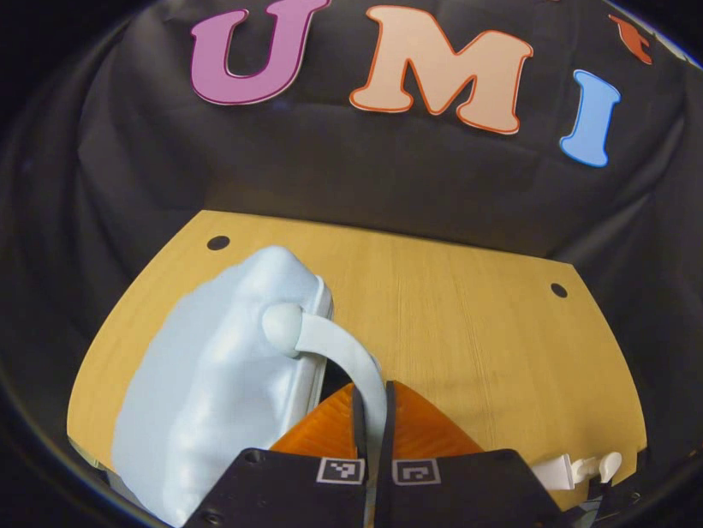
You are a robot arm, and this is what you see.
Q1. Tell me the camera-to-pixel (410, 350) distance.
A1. About 41.3 centimetres.

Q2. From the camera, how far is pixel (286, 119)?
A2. About 47.2 centimetres.

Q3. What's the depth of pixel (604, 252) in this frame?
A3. About 52.2 centimetres.

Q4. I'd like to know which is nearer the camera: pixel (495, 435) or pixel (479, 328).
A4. Pixel (495, 435).

